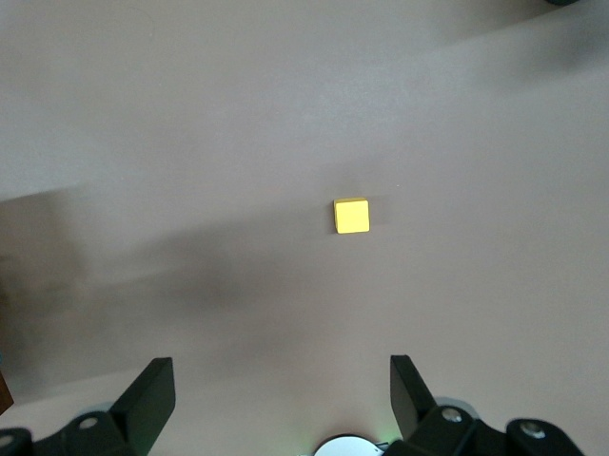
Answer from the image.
- forward fingertip travel left to the small bright-yellow cube (cm): 42
- offset from gripper axis to the small bright-yellow cube (cm; use signs: + is right and down): [+9, -3]
